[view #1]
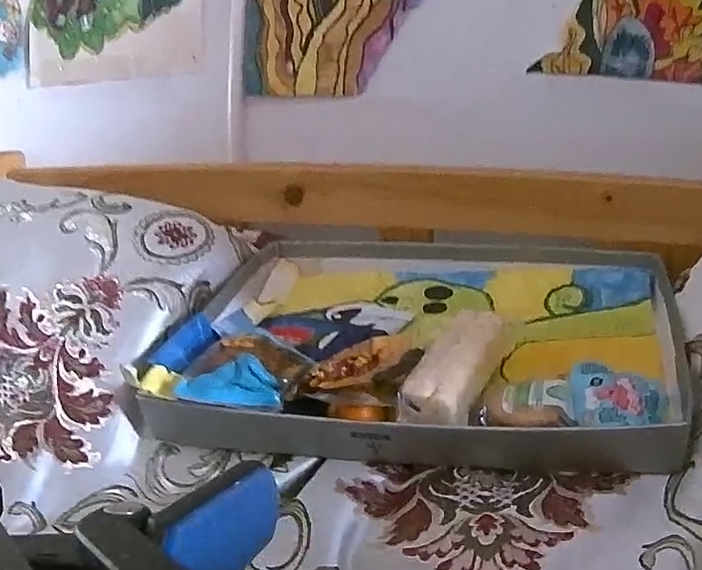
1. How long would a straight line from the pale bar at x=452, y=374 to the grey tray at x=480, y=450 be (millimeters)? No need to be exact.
Roughly 49mm
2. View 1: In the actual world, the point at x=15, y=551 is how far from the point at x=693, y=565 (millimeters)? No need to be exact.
Roughly 327mm
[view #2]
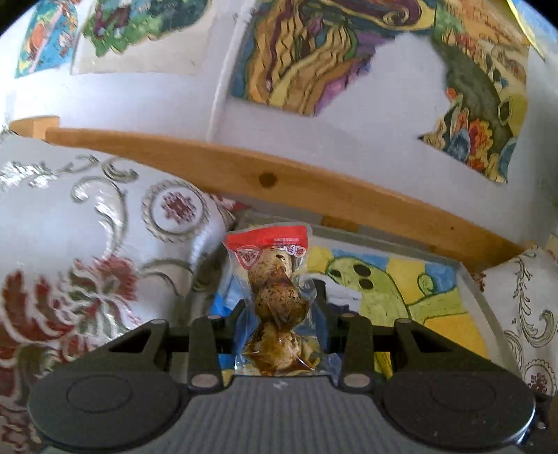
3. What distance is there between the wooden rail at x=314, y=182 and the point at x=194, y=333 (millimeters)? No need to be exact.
Roughly 262mm
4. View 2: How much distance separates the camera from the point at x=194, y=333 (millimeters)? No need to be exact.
Roughly 84mm
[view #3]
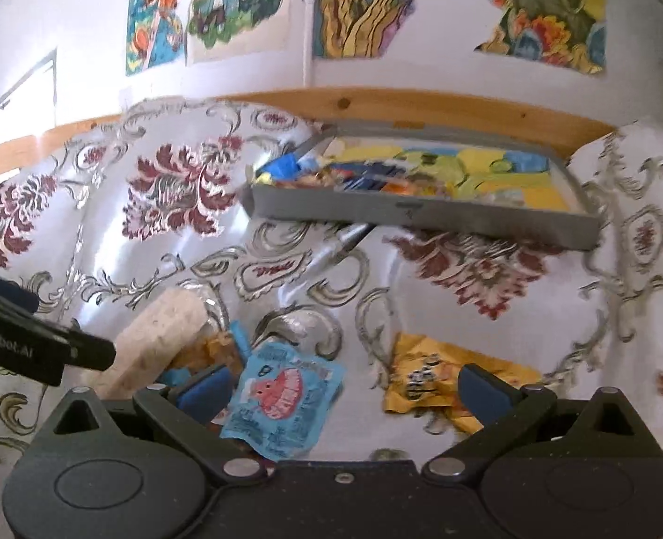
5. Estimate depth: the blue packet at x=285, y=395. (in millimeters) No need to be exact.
Roughly 210mm
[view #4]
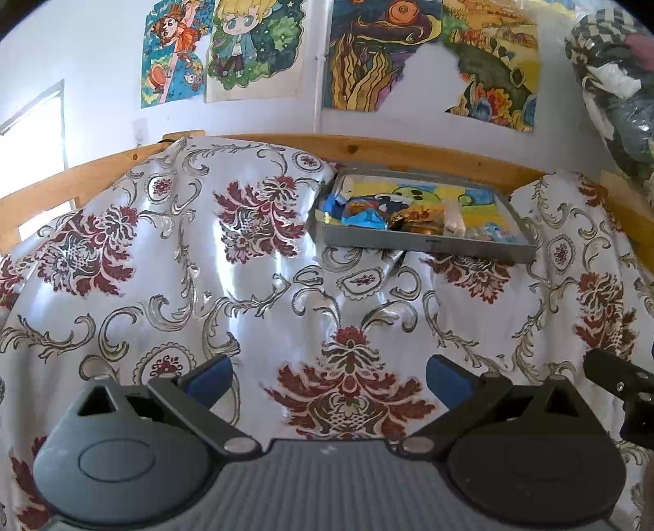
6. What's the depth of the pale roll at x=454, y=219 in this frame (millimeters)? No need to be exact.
Roughly 436mm
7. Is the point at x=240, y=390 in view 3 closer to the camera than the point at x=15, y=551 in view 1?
No
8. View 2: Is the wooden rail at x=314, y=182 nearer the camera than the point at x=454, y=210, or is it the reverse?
The wooden rail at x=314, y=182
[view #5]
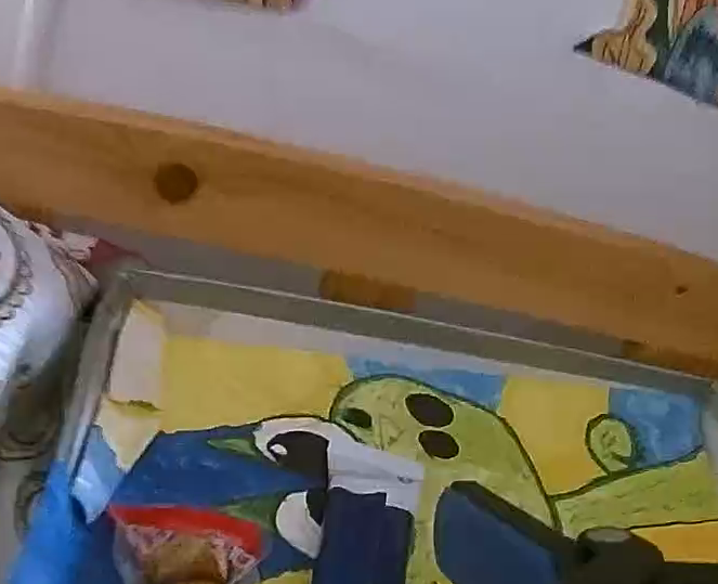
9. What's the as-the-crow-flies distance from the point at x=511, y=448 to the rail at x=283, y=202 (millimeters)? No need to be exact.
Roughly 168mm
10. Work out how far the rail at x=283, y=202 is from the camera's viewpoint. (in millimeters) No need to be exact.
Roughly 389mm
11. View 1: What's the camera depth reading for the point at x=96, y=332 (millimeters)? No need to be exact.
Roughly 519mm
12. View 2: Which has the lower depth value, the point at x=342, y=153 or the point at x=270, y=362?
The point at x=270, y=362
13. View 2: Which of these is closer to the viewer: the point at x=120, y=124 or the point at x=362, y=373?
The point at x=362, y=373
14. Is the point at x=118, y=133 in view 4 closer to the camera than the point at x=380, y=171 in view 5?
No
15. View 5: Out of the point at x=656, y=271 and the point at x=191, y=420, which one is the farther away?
The point at x=656, y=271
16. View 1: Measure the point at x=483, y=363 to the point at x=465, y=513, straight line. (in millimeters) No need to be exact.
Roughly 110mm
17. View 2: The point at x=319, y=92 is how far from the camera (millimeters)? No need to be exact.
Roughly 320mm
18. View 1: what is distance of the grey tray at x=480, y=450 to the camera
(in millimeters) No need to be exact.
Roughly 395mm
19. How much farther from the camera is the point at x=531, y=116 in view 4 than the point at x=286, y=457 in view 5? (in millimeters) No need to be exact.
201mm
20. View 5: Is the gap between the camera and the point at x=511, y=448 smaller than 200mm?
No
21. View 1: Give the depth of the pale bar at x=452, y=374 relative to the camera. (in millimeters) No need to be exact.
Roughly 417mm
